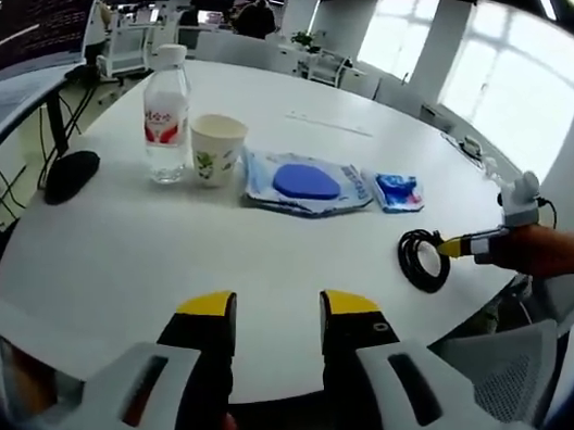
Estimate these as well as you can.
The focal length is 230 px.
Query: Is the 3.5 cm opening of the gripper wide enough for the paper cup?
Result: no
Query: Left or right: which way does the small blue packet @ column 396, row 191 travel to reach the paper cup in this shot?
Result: left
